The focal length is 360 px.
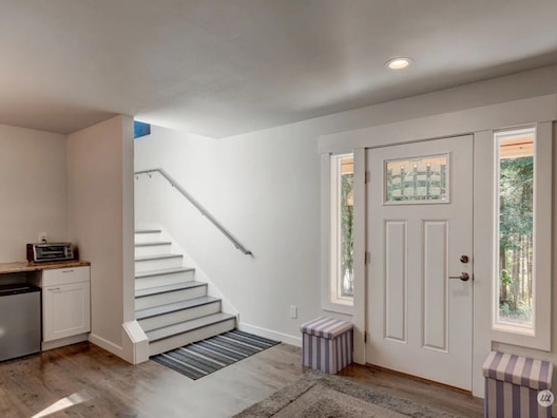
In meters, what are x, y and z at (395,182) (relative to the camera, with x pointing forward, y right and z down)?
(3.14, 1.01, -0.23)

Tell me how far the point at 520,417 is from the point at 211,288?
3.37 m

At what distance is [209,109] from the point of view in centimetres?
329

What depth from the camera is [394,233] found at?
312cm

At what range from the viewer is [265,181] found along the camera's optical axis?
4044 mm

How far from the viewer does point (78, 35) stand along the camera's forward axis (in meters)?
1.95

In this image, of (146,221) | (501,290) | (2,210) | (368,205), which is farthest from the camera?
(146,221)

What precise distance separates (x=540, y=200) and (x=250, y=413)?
242 cm

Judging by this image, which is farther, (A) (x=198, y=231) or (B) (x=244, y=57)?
(A) (x=198, y=231)

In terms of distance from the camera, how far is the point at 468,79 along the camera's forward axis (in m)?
2.63

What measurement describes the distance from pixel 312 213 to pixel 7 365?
123 inches

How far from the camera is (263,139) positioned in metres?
4.06

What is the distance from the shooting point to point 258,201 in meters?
4.12

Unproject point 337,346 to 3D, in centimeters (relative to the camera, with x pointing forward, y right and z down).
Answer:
(312, 50, 118)

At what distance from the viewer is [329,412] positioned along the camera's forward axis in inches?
97.3

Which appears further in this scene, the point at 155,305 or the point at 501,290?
the point at 155,305

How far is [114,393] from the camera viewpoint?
2.78 metres

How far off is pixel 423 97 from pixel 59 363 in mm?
3966

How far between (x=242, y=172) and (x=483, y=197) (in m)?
2.54

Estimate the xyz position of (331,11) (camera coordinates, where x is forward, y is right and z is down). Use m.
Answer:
(1.73, 0.25, -0.94)

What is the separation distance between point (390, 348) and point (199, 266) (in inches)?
104

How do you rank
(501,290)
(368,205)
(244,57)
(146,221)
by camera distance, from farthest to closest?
(146,221) > (368,205) > (501,290) > (244,57)

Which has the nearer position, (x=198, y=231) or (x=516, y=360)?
(x=516, y=360)
